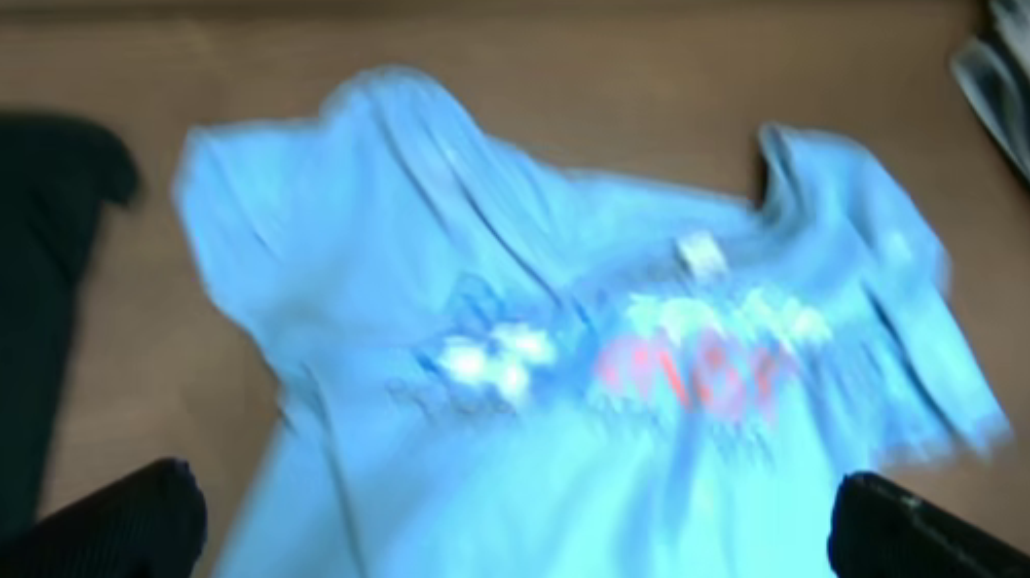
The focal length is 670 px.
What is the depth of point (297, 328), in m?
0.423
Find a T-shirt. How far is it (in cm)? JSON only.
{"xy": [601, 358], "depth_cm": 45.4}
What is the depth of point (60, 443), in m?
0.385
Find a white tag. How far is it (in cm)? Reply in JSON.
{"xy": [702, 254], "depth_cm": 48.1}
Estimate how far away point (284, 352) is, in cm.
41.8
